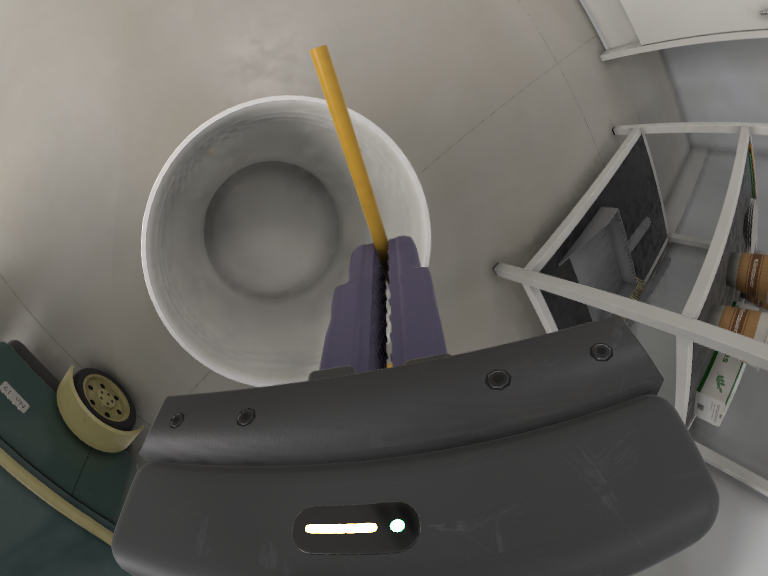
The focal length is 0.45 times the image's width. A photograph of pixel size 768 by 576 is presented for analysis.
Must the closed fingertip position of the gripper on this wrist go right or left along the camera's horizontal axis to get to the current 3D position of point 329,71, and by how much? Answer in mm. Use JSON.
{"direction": "left", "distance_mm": 19}

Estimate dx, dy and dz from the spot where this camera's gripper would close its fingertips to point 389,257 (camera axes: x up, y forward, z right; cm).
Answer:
(-0.1, -2.0, 0.1)

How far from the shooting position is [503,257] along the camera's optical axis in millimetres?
716

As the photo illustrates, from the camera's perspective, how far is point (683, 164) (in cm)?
104.7

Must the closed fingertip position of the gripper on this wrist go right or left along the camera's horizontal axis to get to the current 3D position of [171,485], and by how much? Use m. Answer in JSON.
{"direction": "left", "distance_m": 0.043}

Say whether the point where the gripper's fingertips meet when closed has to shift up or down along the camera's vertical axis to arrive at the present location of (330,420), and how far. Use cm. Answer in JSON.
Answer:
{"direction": "down", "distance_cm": 3.7}

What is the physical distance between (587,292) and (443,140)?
1.219ft

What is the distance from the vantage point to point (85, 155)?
370 mm

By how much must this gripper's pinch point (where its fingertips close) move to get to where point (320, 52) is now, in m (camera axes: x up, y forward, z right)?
(0.062, -0.061, -0.021)

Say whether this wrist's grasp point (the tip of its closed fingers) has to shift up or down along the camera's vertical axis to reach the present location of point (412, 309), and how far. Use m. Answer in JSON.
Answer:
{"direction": "down", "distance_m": 0.019}

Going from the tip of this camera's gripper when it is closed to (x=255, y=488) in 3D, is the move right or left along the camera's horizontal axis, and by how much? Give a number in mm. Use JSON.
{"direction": "left", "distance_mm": 23}

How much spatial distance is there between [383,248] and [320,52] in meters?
0.080

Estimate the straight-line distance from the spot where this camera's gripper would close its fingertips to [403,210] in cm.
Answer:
22.4

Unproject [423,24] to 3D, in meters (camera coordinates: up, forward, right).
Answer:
(0.504, 0.528, 0.076)

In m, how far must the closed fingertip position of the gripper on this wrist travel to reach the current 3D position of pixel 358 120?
0.198

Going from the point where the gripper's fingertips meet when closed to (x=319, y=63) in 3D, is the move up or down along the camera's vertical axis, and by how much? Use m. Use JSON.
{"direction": "up", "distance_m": 0.059}

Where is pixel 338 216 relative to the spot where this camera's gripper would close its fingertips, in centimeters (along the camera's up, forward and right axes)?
(10.2, 39.3, -7.4)

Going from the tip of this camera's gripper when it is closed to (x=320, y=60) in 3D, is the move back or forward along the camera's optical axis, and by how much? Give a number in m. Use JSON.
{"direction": "back", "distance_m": 0.060}

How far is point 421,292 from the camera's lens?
108mm
